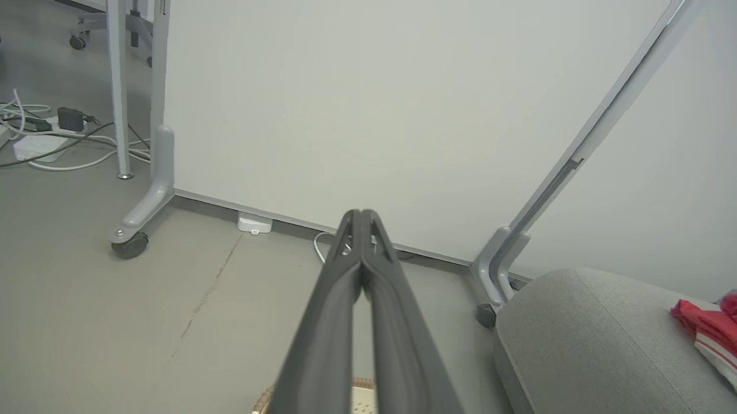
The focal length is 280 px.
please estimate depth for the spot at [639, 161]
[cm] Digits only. 74.2
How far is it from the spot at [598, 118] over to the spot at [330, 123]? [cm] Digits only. 66.5
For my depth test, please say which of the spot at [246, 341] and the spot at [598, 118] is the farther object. spot at [598, 118]
